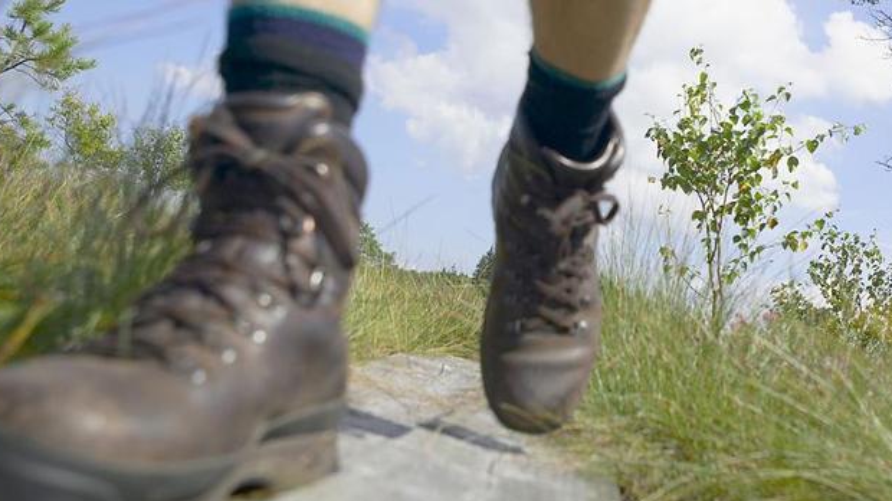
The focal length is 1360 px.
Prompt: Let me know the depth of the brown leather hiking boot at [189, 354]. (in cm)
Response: around 75.0 centimetres

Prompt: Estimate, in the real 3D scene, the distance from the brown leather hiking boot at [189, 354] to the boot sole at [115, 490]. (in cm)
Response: around 9.3 centimetres

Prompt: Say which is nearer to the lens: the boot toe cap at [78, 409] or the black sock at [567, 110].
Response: the boot toe cap

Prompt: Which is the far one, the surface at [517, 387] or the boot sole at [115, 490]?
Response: the surface at [517, 387]

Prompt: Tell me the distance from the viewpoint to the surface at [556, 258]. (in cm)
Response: around 113.9 centimetres

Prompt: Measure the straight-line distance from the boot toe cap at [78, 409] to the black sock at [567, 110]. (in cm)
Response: around 53.7 centimetres

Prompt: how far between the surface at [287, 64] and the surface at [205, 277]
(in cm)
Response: around 14.2 centimetres

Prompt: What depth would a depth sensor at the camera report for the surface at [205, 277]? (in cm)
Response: around 78.2 centimetres

